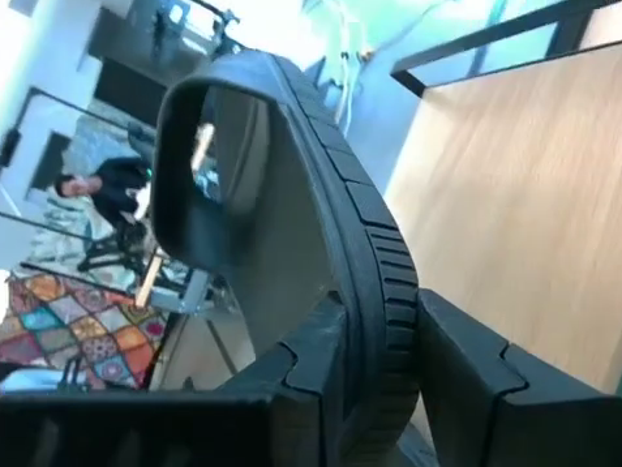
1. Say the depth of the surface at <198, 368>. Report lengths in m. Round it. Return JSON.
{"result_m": 3.71}
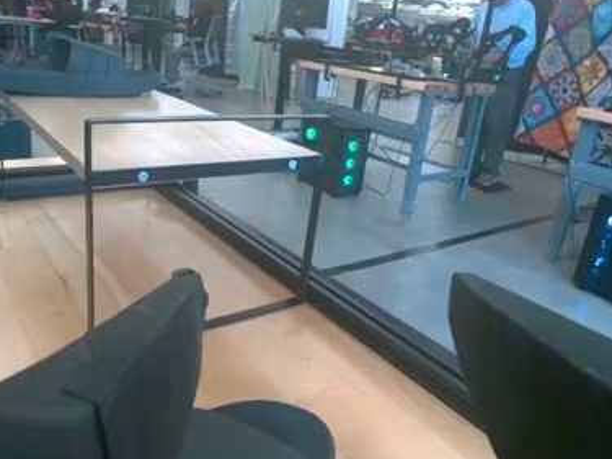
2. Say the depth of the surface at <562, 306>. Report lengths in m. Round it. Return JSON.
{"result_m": 2.44}
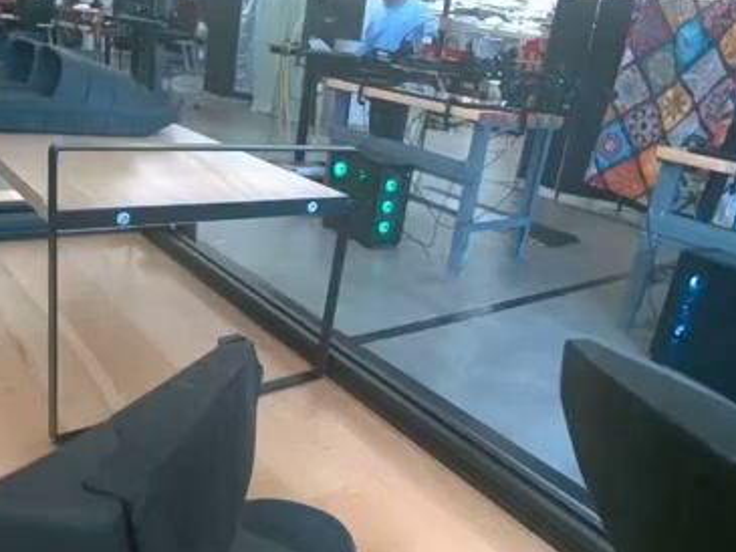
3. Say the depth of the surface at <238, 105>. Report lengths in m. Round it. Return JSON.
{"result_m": 3.89}
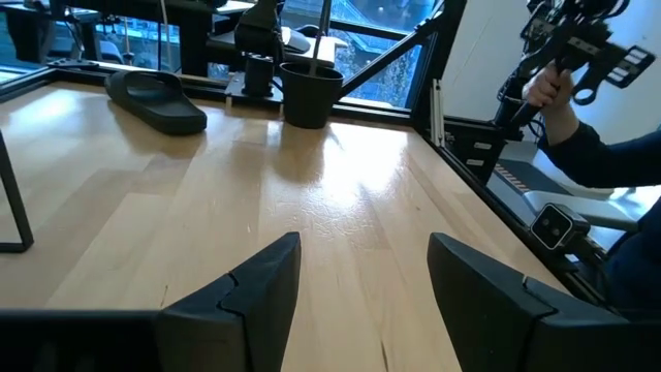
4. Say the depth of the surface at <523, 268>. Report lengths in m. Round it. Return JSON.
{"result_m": 0.38}
